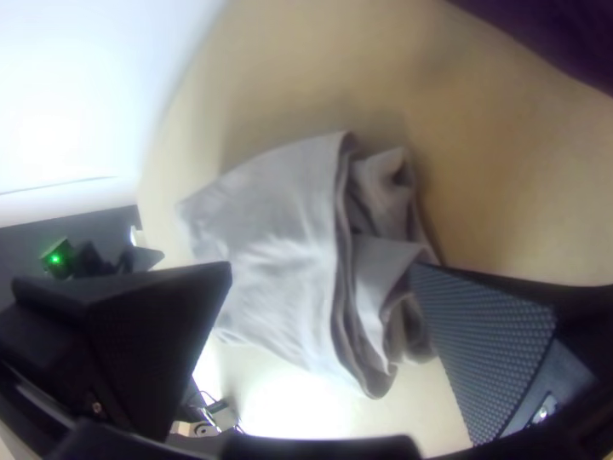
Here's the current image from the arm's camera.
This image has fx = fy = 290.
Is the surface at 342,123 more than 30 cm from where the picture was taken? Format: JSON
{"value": false}
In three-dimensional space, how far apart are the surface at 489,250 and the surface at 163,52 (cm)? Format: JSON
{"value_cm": 72.5}
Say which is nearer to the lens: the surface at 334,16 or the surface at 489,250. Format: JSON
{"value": "surface at 489,250"}
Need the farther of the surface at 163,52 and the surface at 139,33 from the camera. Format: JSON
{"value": "surface at 163,52"}
